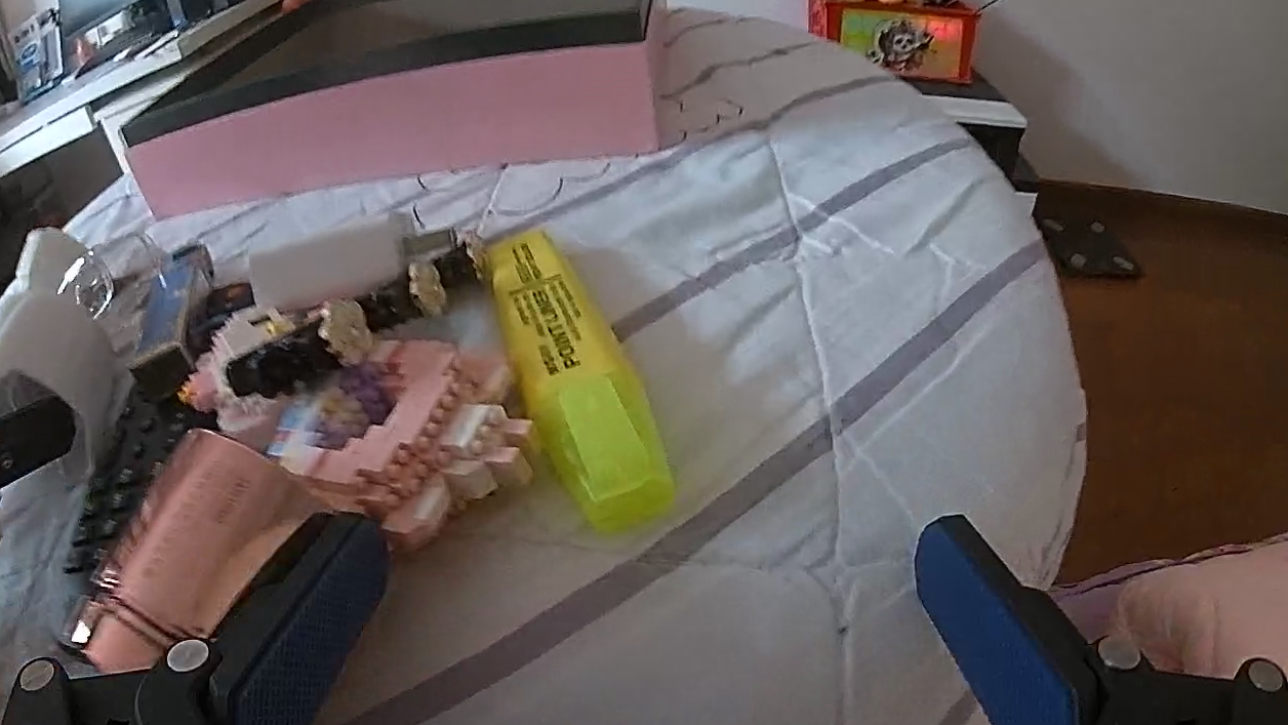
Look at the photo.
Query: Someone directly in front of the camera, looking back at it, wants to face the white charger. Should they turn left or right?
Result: Right.
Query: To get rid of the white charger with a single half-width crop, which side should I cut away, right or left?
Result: Left.
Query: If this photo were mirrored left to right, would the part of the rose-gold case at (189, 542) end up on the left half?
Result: No.
